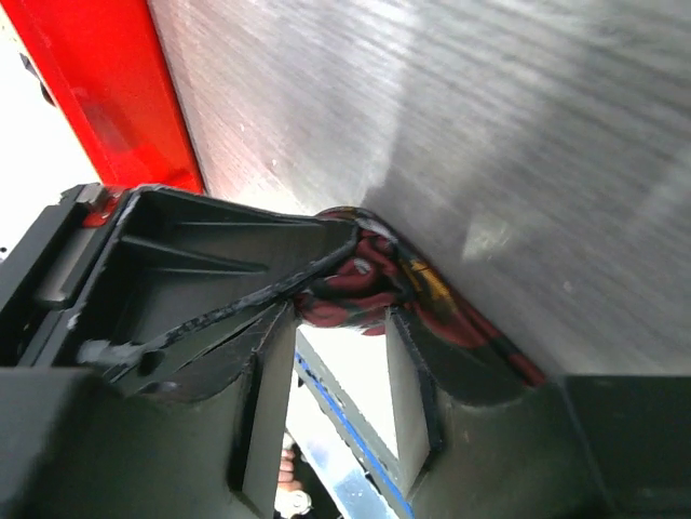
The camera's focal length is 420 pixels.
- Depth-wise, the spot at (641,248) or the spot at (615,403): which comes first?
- the spot at (615,403)
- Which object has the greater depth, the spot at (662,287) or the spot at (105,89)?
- the spot at (105,89)
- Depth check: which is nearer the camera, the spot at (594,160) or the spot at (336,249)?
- the spot at (594,160)
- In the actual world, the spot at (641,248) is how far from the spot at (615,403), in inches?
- around 2.3 in
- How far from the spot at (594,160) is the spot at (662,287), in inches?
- around 1.1 in
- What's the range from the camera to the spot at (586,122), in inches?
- around 3.0 in
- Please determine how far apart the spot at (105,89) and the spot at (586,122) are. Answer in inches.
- around 11.9 in
